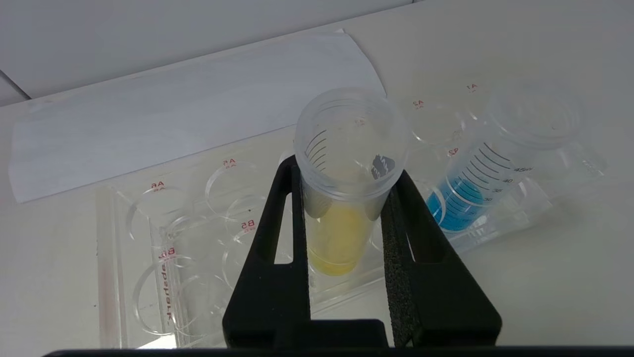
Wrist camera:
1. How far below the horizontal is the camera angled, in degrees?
60
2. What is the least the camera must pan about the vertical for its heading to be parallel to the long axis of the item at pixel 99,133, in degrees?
69
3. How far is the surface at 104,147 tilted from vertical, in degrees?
88
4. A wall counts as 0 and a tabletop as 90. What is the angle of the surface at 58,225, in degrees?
90
